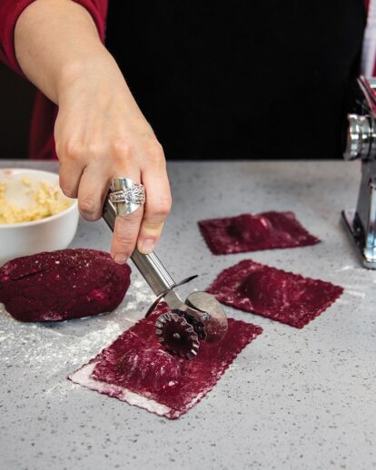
Measured in 3D, the distance from the metal handle of cutter at 143,260 to the silver ring at 126,195 is 57 mm.
The distance between the lens and the spot at 151,166 is 706 mm.
Looking through the camera, the metal handle of cutter at 143,260 is about 733 mm away.
The distance of the spot at 151,166 from the spot at 341,346 is about 192 mm.
The range from the camera to the silver ring at 126,195 is 695 mm.
In this image, the depth of the spot at 225,404 is roughly 706 mm.
The spot at 182,374 sits 729 mm from the camera.
Along the camera's viewing axis, the spot at 341,346 is 770 mm out.
